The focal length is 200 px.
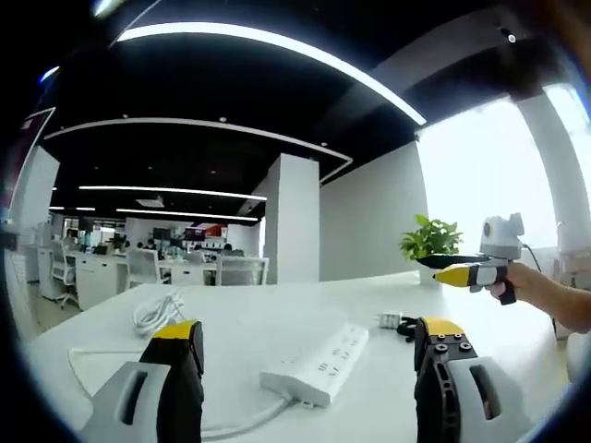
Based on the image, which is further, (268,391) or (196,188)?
(196,188)

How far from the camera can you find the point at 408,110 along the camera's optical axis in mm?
1697

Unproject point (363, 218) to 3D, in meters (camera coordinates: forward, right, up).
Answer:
(3.121, 0.969, 0.251)

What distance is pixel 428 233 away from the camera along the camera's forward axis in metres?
0.835

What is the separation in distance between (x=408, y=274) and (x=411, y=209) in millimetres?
1271

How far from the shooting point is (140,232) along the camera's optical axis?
430.3 cm

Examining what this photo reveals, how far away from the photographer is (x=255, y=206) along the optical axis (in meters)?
5.309

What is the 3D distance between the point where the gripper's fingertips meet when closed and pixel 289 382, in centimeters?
12.1

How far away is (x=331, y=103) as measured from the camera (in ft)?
6.614

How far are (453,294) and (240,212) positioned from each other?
220.50 inches

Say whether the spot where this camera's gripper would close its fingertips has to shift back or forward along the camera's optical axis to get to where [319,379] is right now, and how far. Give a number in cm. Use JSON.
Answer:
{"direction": "forward", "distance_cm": 4.7}

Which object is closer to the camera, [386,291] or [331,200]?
[386,291]

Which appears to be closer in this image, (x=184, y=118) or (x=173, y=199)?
(x=184, y=118)

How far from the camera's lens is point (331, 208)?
12.848 feet

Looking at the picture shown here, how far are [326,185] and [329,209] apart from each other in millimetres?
565

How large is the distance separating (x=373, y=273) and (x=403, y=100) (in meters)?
2.433

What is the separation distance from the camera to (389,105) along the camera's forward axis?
1.934 m

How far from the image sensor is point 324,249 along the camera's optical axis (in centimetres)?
400.9

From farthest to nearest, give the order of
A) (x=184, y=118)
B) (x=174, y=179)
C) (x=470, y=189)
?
(x=174, y=179)
(x=184, y=118)
(x=470, y=189)

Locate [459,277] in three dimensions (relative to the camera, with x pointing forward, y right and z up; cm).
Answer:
(18.5, 19.4, -5.5)

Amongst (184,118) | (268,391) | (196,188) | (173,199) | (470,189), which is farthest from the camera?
(173,199)

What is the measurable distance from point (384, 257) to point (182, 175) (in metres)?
4.173

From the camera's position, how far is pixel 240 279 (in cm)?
153.8

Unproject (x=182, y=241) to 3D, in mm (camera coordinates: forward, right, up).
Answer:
(4364, -3165, -202)

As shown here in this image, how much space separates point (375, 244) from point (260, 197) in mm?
3156

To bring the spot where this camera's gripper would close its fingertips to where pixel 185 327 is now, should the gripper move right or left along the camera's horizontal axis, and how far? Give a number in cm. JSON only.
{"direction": "left", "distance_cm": 6.3}

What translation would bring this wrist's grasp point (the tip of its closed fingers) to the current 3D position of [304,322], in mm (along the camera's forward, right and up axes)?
(321, 2, -167)
